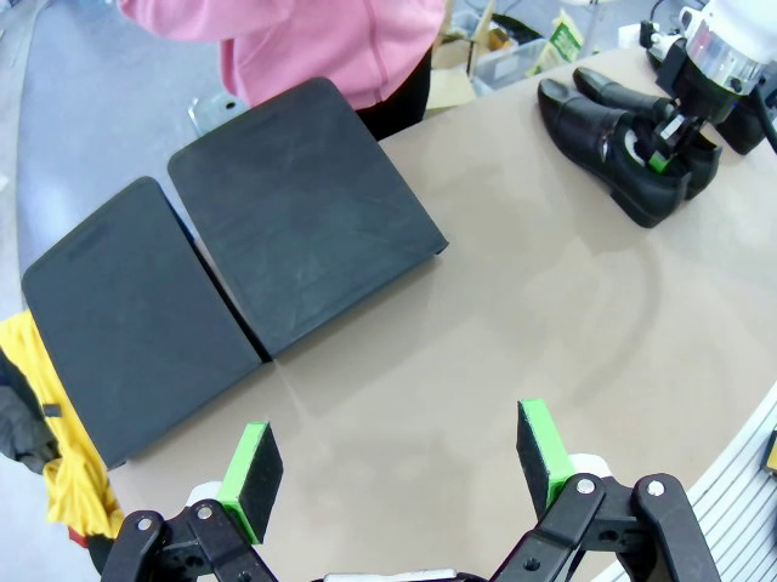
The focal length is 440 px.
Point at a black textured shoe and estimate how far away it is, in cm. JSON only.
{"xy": [605, 140], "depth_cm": 49.4}
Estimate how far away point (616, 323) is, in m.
0.477
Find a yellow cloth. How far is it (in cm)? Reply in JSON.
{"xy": [81, 500], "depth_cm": 73.0}
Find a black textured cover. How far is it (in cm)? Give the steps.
Position in the image: (308, 221)
Edges: (215, 260), (384, 154)
Size in pixels = √((384 - 215)² + (260 - 154)²) = 199 px
Actual size ≈ 21.1 cm
Depth = focal length · actual size / size in pixels = 440 · 21.1 / 199 = 46.7 cm
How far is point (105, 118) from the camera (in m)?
1.929
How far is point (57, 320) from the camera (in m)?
0.386
